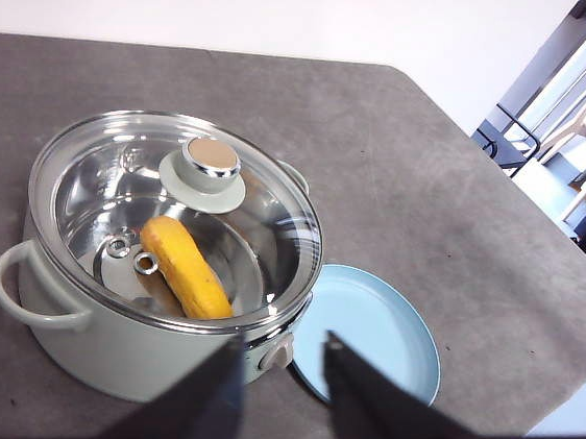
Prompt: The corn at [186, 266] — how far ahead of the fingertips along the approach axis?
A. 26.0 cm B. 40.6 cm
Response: A.

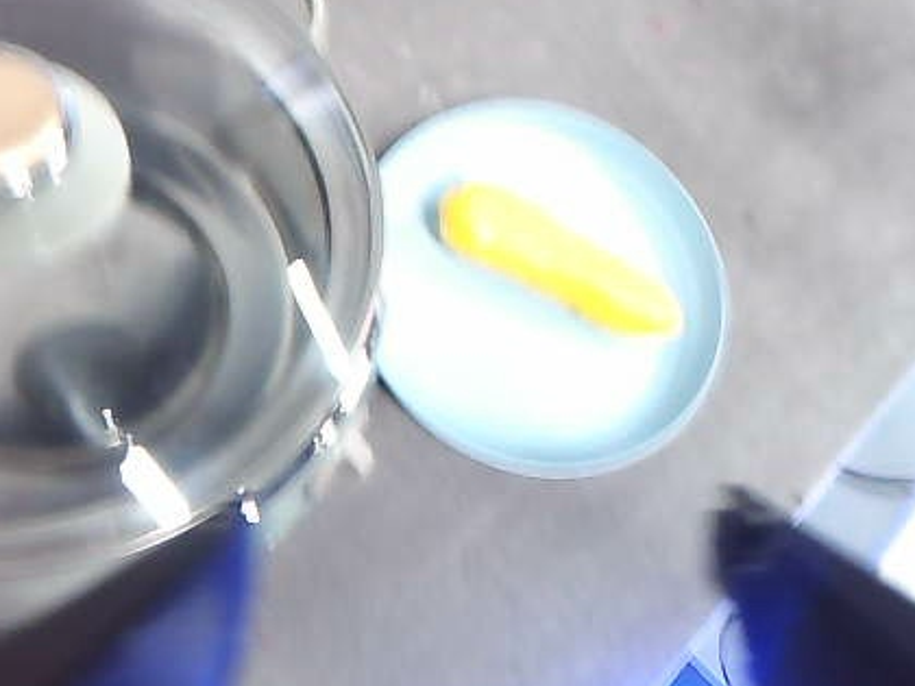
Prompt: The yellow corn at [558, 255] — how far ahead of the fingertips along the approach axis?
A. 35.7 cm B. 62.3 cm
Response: A.

